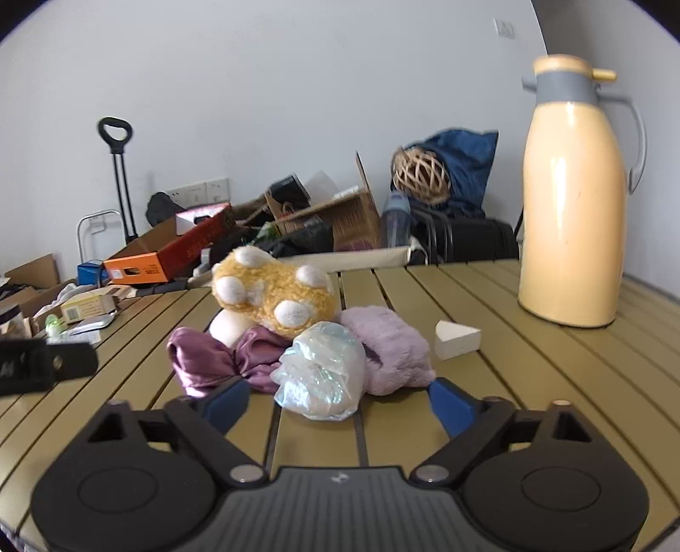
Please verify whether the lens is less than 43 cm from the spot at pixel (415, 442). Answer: yes
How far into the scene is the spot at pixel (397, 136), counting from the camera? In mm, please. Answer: It's about 985 mm away.
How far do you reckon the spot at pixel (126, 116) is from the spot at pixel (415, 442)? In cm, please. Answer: About 143.6 cm apart.
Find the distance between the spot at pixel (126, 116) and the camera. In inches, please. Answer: It's roughly 34.6 in from the lens.
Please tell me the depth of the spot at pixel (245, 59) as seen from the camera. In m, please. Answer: Roughly 0.856 m from the viewpoint.
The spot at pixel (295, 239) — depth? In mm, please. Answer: Roughly 604 mm.
